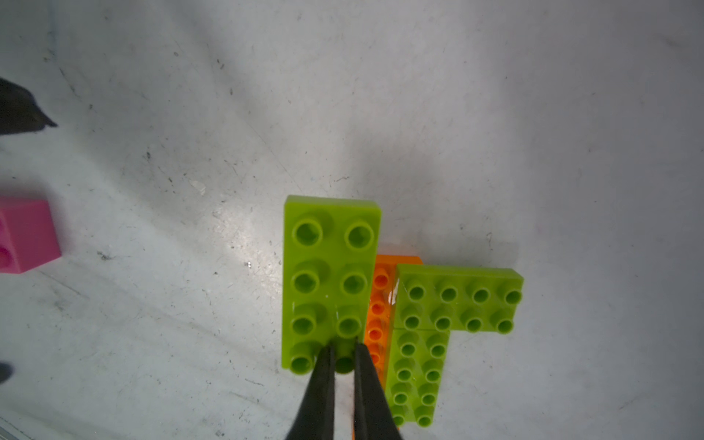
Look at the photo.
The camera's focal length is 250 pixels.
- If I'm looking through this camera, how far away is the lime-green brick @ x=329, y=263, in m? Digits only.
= 0.087
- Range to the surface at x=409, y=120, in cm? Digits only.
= 12.3
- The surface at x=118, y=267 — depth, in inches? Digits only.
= 5.6
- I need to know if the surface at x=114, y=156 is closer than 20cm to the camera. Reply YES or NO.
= YES
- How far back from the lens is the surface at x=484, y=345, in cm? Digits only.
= 16.1
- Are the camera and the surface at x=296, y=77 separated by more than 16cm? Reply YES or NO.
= NO
